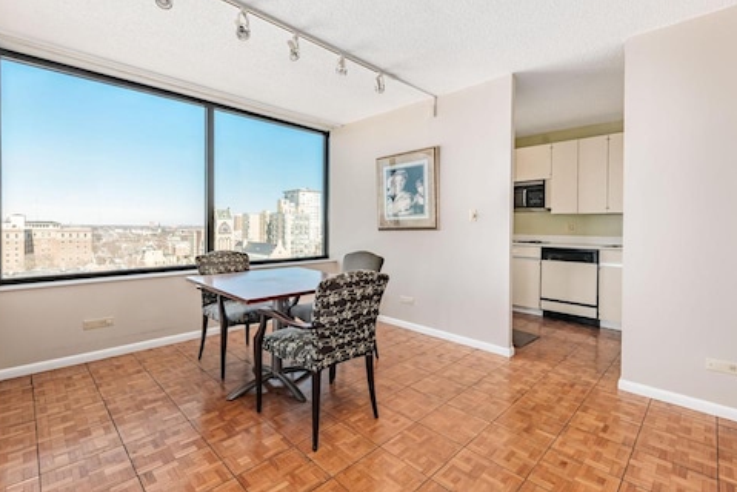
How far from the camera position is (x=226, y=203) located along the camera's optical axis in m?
4.03

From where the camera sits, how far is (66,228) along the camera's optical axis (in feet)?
10.0

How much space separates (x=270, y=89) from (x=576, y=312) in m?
4.32

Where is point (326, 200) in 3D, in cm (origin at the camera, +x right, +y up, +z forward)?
(-59, 67, 507)

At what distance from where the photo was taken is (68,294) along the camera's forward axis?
2.97 metres

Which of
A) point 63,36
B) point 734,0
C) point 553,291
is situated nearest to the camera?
point 734,0

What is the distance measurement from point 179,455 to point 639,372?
2.96 meters

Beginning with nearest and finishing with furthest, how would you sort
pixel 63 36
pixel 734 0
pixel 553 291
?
1. pixel 734 0
2. pixel 63 36
3. pixel 553 291

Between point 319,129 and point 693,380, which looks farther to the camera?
point 319,129

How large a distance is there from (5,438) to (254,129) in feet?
11.2

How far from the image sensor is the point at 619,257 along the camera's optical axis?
388 cm

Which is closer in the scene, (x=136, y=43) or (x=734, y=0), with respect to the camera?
(x=734, y=0)

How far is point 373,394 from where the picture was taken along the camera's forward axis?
7.38ft

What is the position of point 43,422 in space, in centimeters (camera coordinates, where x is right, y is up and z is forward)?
(-193, -104, 219)

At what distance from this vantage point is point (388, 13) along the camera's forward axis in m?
2.18

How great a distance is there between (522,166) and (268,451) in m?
4.62

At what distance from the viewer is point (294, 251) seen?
4.74 metres

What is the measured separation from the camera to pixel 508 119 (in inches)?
123

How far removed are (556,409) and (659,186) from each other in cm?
164

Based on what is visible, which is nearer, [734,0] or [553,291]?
[734,0]

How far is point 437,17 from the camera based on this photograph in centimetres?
222

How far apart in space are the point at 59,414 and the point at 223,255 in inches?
59.7

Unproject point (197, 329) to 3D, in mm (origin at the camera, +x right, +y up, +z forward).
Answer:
(-1754, -850, 3707)
